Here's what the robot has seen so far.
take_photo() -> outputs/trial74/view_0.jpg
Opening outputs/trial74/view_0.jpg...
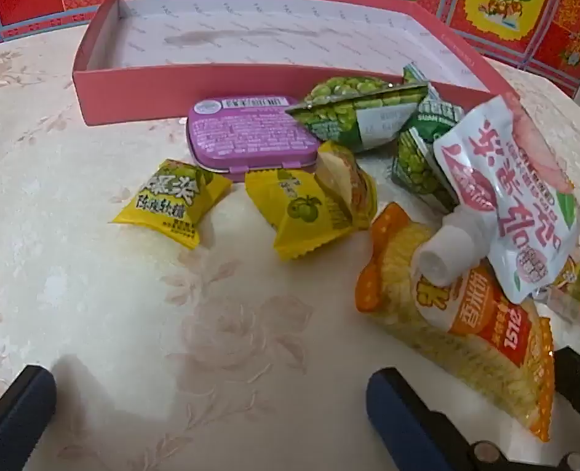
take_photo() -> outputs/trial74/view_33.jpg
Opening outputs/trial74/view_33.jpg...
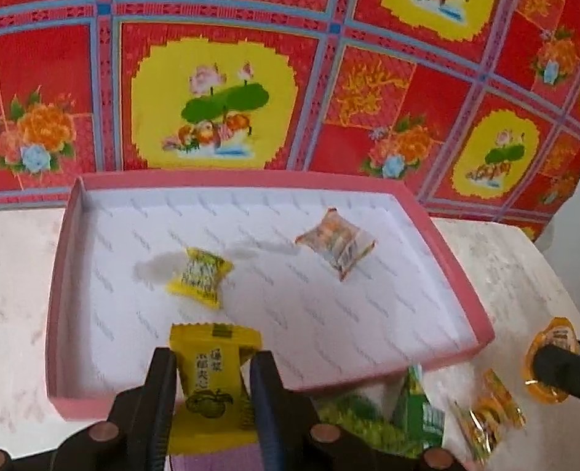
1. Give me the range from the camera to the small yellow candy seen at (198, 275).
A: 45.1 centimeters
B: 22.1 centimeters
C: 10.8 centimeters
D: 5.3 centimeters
B
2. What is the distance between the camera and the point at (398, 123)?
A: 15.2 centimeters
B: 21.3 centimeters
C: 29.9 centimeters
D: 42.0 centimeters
C
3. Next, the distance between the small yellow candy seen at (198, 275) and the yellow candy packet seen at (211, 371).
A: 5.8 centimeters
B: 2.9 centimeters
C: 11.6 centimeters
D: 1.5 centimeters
C
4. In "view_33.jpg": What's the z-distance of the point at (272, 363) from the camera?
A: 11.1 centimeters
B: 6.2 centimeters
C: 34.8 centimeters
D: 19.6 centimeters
A
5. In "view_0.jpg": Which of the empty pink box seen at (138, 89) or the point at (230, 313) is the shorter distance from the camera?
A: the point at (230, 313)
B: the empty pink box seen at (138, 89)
A
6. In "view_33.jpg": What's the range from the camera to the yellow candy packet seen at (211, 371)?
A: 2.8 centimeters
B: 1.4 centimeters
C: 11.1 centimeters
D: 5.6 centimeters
C
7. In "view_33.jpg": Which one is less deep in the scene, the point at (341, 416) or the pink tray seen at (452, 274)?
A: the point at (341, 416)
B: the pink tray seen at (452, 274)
A
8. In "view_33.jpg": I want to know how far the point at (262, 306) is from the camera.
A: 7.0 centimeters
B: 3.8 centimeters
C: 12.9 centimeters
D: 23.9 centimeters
D
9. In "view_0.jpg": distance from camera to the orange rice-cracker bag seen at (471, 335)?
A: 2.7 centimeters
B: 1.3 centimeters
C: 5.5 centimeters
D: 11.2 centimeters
D
